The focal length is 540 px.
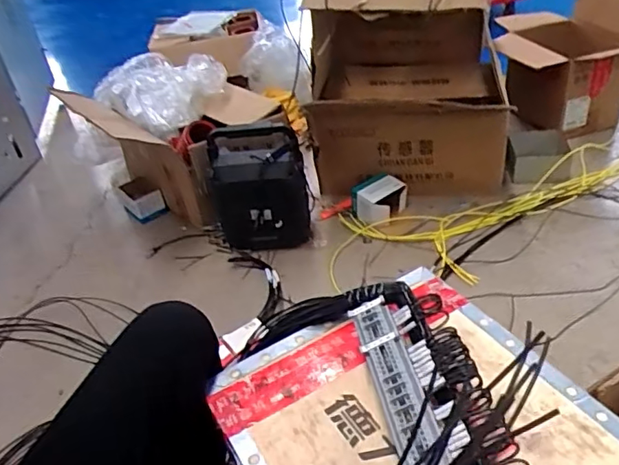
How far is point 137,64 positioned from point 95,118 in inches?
16.40

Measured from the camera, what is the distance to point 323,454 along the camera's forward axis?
53.2cm

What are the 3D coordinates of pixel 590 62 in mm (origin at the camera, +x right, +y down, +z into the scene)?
(826, -500, 1593)

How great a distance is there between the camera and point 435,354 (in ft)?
1.83

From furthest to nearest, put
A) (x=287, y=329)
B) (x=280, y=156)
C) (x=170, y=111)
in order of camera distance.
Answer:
(x=170, y=111)
(x=280, y=156)
(x=287, y=329)

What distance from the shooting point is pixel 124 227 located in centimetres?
164.4

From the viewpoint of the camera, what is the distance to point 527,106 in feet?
5.66

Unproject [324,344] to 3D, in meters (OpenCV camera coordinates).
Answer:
(0.018, 0.134, 0.643)

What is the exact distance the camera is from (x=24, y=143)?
2.02 m

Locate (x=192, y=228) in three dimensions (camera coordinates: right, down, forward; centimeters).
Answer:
(-33.9, -1.3, 157.4)

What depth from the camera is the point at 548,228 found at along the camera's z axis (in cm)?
138.9

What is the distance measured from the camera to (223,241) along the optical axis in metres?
1.51

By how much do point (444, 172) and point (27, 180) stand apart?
1.47 metres

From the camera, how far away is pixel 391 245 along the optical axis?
1.42 metres

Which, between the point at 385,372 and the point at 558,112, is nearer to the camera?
the point at 385,372

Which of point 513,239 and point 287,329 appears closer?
point 287,329

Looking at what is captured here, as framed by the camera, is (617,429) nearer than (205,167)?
Yes

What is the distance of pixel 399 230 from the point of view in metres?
1.45

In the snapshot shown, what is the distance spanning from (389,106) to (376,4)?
0.32 meters

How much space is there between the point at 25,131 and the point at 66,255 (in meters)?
0.77

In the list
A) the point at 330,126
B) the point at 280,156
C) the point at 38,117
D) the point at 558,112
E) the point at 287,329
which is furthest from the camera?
the point at 38,117

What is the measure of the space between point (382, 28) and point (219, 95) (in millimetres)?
512

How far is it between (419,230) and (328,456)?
0.98 meters
